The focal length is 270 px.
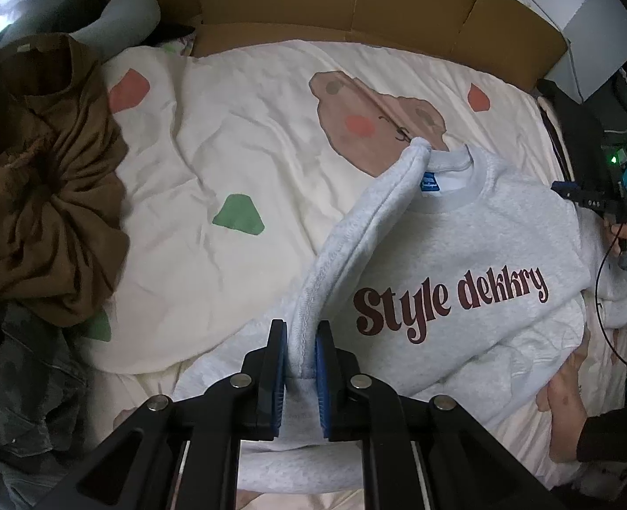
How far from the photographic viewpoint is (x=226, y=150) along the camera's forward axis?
276mm

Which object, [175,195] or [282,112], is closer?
[175,195]

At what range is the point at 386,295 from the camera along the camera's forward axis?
0.669 ft

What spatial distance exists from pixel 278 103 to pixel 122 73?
23.2cm

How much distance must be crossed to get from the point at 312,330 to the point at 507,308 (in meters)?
0.230

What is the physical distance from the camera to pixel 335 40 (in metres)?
0.350

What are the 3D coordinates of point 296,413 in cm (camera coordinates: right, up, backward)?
(-0.6, -6.5, -9.9)

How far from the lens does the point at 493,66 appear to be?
1.305 ft

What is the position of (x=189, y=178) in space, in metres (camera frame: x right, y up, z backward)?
(-0.131, 0.083, -0.261)

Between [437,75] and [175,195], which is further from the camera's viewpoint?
[437,75]

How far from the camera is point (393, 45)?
0.368m

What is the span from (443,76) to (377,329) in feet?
1.354

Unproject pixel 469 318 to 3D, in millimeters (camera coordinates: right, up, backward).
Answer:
(142, -56, -213)

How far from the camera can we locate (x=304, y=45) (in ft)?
1.079

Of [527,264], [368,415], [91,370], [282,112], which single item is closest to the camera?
[368,415]

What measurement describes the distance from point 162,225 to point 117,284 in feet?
0.259

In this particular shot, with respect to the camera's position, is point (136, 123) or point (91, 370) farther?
point (136, 123)

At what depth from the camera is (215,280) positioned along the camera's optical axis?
0.801 feet

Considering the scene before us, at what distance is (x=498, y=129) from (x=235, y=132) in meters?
0.386

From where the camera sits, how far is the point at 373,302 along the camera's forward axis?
0.202 meters

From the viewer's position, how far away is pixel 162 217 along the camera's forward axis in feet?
0.806

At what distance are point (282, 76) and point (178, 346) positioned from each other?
350 millimetres

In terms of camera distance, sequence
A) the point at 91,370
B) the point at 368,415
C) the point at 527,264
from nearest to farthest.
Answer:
the point at 368,415 < the point at 91,370 < the point at 527,264
